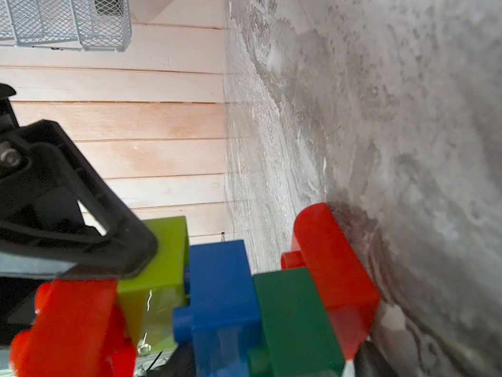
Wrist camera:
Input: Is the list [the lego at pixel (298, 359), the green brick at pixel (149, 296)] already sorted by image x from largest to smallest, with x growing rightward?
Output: Yes.
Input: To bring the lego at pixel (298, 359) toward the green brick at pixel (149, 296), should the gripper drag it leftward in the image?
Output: Yes.
